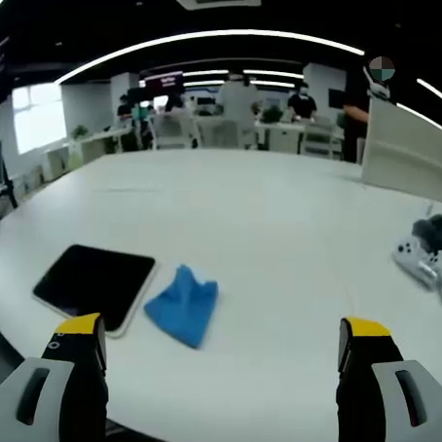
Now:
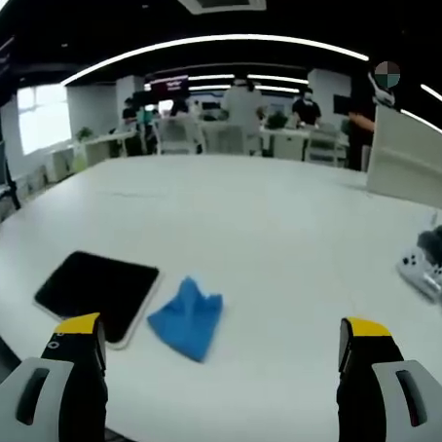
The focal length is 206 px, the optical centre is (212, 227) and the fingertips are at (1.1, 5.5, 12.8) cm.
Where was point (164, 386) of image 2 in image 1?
[161, 373]
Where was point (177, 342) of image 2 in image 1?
[174, 329]
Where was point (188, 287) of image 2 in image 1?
[184, 275]
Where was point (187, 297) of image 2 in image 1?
[183, 285]
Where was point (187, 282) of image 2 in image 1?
[183, 270]
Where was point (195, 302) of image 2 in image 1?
[191, 290]
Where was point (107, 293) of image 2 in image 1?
[105, 284]
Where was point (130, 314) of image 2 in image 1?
[127, 303]
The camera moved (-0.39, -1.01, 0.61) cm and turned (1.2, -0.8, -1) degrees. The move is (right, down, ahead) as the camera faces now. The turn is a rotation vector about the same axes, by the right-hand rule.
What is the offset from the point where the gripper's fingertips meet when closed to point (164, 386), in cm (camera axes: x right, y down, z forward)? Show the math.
Match in image 1: (161, 373)
Lens distortion: too large to triangulate
Depth by eye ≈ 17.8 cm
Right of the camera ≈ -5.5 cm
Down from the camera ≈ 18.0 cm
From the fingertips = (right, down, depth) - fingertips = (-5.5, 18.0, 17.8) - (1.1, 5.5, 12.8) = (-6.6, 12.5, 5.0) cm
Would the fingertips close on that exact spot? no
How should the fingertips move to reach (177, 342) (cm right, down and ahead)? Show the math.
Match in image 1: (174, 329)
Lens distortion: too large to triangulate
Depth by eye ≈ 22.2 cm
Right of the camera ≈ -4.3 cm
Down from the camera ≈ 14.0 cm
From the fingertips = (right, down, depth) - fingertips = (-4.3, 14.0, 22.2) - (1.1, 5.5, 12.8) = (-5.4, 8.5, 9.4) cm
Would the fingertips close on that exact spot? no
